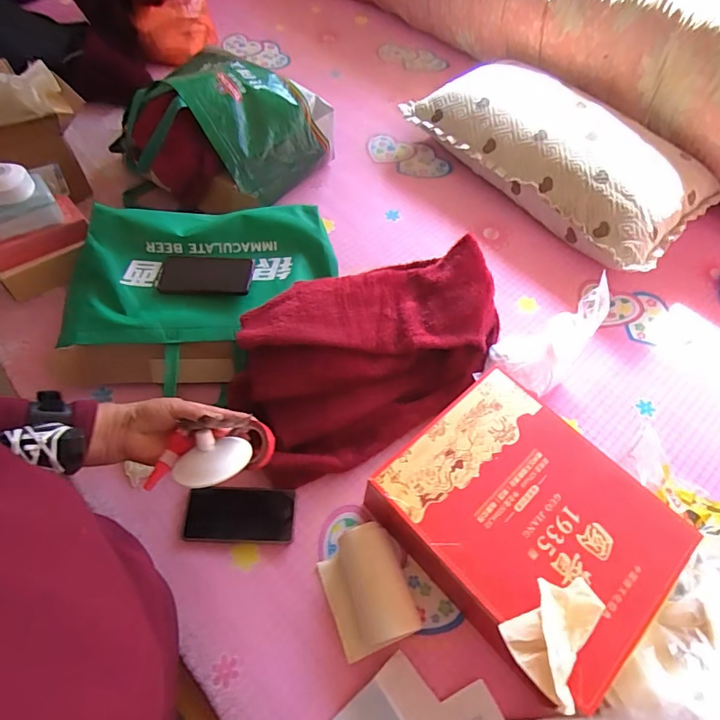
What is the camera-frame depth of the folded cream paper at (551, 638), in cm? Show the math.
Opposite edges: (573, 579), (572, 715)
True span across the view ≈ 15.1 cm
Span in the image = √((573 - 572)² + (715 - 579)²) = 136 px
Focal length ≈ 460 px
Depth = focal length × true span / span in the image = 460 × 15.1 / 136 = 51.1 cm
